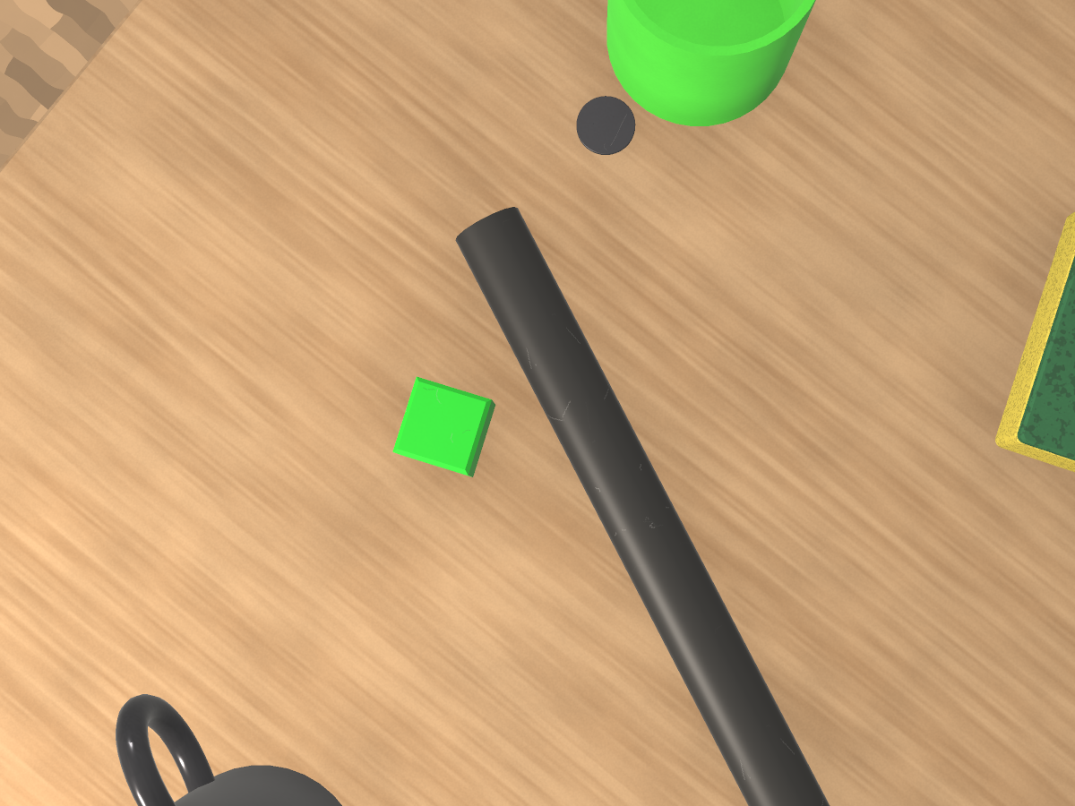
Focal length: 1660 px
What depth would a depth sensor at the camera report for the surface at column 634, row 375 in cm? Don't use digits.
Sixty centimetres
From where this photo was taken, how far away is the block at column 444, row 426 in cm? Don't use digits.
Fifty-seven centimetres
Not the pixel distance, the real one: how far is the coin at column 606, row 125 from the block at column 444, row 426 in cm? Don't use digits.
Thirteen centimetres
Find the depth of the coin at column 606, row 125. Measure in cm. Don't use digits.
Sixty centimetres
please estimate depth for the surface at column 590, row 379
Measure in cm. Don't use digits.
Fifty-seven centimetres
